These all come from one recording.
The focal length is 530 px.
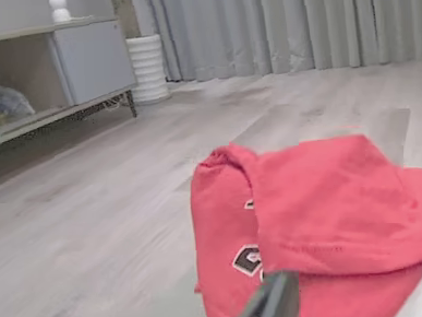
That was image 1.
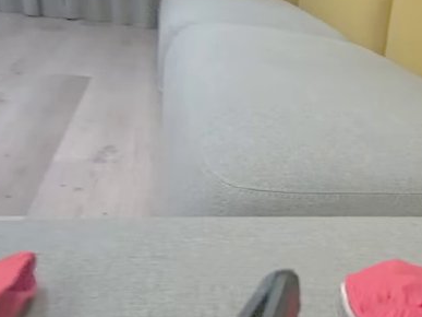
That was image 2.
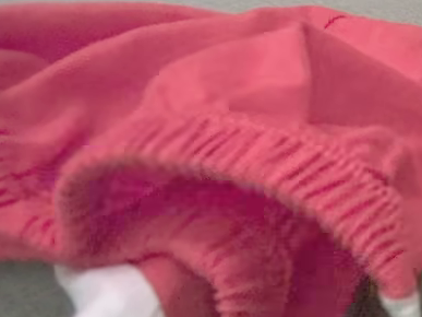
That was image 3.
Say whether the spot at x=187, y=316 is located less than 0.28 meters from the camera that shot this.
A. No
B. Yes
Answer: B
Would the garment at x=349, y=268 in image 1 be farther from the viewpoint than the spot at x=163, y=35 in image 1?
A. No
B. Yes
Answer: A
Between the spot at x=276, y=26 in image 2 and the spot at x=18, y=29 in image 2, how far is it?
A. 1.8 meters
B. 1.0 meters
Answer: A
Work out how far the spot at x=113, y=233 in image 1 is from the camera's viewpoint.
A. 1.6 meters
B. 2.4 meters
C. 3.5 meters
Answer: A
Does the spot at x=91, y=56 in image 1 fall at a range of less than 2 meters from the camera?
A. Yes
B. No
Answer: B
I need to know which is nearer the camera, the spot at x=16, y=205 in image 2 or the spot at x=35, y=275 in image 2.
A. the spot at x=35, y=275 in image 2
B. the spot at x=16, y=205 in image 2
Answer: A
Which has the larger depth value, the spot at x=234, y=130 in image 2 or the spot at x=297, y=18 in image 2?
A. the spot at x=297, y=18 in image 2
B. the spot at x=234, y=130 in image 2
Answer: A
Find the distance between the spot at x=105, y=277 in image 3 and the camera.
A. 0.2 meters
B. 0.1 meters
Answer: B
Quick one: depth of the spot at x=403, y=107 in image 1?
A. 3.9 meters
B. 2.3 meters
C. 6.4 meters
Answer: B
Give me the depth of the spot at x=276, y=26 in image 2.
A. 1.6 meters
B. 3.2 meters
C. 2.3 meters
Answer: A
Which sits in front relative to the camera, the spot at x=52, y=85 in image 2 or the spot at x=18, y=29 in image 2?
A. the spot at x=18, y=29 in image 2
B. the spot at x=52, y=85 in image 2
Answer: B
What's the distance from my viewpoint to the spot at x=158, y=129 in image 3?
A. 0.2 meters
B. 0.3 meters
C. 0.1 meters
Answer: C
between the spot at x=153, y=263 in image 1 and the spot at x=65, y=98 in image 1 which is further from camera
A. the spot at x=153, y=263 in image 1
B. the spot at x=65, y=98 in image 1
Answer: B
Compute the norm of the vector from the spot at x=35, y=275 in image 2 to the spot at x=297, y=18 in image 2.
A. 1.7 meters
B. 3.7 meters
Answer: A
